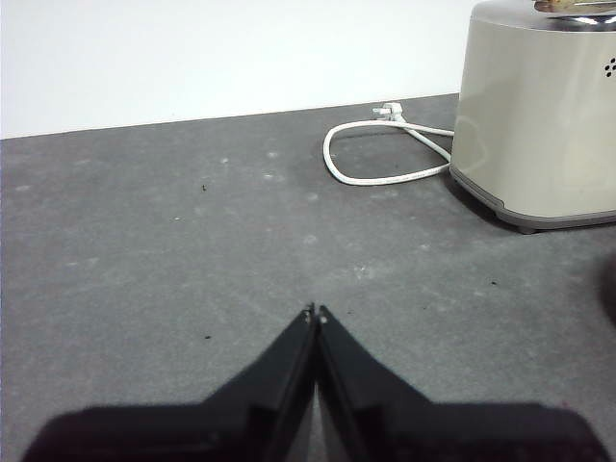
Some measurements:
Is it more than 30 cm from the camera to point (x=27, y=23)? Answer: Yep.
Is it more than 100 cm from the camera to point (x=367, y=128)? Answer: Nope.
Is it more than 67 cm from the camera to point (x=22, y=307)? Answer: Nope.
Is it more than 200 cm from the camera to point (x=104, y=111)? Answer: Nope.
